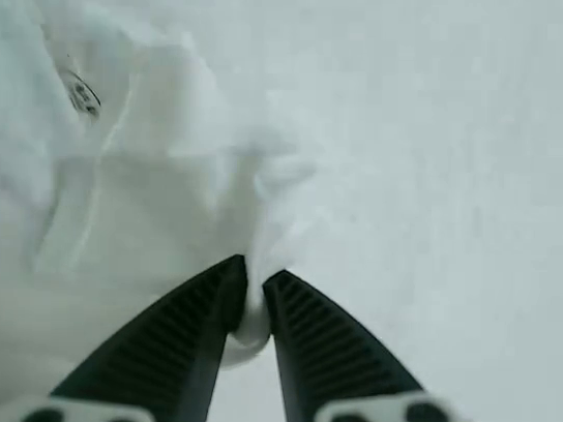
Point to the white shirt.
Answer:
(132, 186)

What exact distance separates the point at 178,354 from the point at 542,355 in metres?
0.22

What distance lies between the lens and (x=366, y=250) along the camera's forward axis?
22.6 centimetres

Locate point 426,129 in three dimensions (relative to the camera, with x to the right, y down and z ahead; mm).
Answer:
(69, -38, 221)

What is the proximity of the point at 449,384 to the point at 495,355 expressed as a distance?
2.7 centimetres

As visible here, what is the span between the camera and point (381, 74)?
21.8 cm

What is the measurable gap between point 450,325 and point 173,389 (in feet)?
0.61

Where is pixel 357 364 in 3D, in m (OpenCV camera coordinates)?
(0.014, 0.027, 0.084)

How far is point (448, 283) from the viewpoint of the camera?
0.23 metres

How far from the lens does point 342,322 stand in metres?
0.10

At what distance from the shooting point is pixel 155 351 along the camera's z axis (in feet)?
0.28

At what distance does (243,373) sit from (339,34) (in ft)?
0.55

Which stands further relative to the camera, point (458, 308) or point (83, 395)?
point (458, 308)

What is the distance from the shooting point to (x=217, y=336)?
0.332 ft

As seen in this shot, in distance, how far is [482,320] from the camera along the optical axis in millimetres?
232

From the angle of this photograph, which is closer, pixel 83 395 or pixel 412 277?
pixel 83 395

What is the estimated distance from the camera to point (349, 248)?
225 millimetres

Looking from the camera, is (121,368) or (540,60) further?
(540,60)
